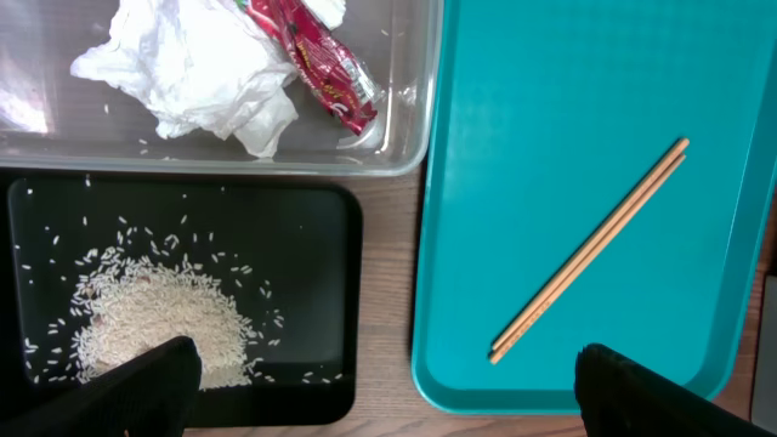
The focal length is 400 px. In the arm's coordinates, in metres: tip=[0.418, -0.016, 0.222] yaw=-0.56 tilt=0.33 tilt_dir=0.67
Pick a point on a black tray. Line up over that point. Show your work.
Black tray: at (340, 291)
Spot straight below the gripper: (355, 222)
Offset right in the image ≈ -0.012 m
Offset up in the image ≈ -0.060 m
Image right, in the arm's axes = (cos(yaw), sin(yaw)) = (cos(-0.56), sin(-0.56)) = (0.847, -0.531)
Image up, in the arm's axes = (-sin(yaw), cos(yaw)) = (0.531, 0.847)
Move = offset right * image right + offset up * image up = -0.012 * (0.847, -0.531) + (-0.060) * (0.531, 0.847) = (-0.042, -0.044) m
New position = tip + move = (0.418, -0.016) + (-0.042, -0.044) = (0.376, -0.060) m
Distance to move = sqrt((-0.042)^2 + (-0.044)^2) = 0.061 m
Lined up to begin with (within 0.02 m)? 0.061 >= 0.02, so no
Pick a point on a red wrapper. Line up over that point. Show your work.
Red wrapper: at (318, 61)
Spot straight below the gripper: (355, 222)
Offset right in the image ≈ -0.026 m
Offset up in the image ≈ 0.113 m
Image right, in the arm's axes = (cos(yaw), sin(yaw)) = (cos(-0.56), sin(-0.56)) = (0.847, -0.531)
Image up, in the arm's axes = (-sin(yaw), cos(yaw)) = (0.531, 0.847)
Move = offset right * image right + offset up * image up = -0.026 * (0.847, -0.531) + 0.113 * (0.531, 0.847) = (0.038, 0.110) m
New position = tip + move = (0.418, -0.016) + (0.038, 0.110) = (0.456, 0.094) m
Distance to move = sqrt(0.038^2 + 0.110^2) = 0.116 m
Lined up to begin with (within 0.02 m)? 0.116 >= 0.02, so no
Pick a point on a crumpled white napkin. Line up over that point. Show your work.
Crumpled white napkin: at (194, 67)
Spot straight below the gripper: (355, 222)
Offset right in the image ≈ -0.100 m
Offset up in the image ≈ 0.104 m
Image right, in the arm's axes = (cos(yaw), sin(yaw)) = (cos(-0.56), sin(-0.56)) = (0.847, -0.531)
Image up, in the arm's axes = (-sin(yaw), cos(yaw)) = (0.531, 0.847)
Move = offset right * image right + offset up * image up = -0.100 * (0.847, -0.531) + 0.104 * (0.531, 0.847) = (-0.029, 0.141) m
New position = tip + move = (0.418, -0.016) + (-0.029, 0.141) = (0.389, 0.125) m
Distance to move = sqrt((-0.029)^2 + 0.141^2) = 0.144 m
Lined up to begin with (within 0.02 m)? 0.144 >= 0.02, so no
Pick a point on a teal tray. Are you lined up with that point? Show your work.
Teal tray: at (548, 73)
Spot straight below the gripper: (355, 222)
Offset right in the image ≈ 0.152 m
Offset up in the image ≈ 0.120 m
Image right, in the arm's axes = (cos(yaw), sin(yaw)) = (cos(-0.56), sin(-0.56)) = (0.847, -0.531)
Image up, in the arm's axes = (-sin(yaw), cos(yaw)) = (0.531, 0.847)
Move = offset right * image right + offset up * image up = 0.152 * (0.847, -0.531) + 0.120 * (0.531, 0.847) = (0.192, 0.021) m
New position = tip + move = (0.418, -0.016) + (0.192, 0.021) = (0.610, 0.005) m
Distance to move = sqrt(0.192^2 + 0.021^2) = 0.193 m
Lined up (within 0.02 m)? 0.193 >= 0.02, so no
